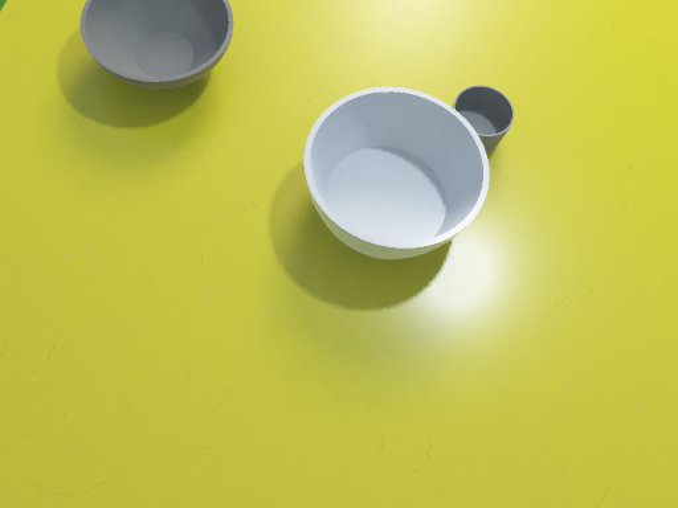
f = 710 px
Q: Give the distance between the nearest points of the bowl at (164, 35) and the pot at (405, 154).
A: 8 cm
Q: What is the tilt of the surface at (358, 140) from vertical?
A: 22 degrees
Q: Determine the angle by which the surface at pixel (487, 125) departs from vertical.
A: 90 degrees
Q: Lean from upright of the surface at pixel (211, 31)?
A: 44 degrees
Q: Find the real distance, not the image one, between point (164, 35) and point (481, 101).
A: 22 cm
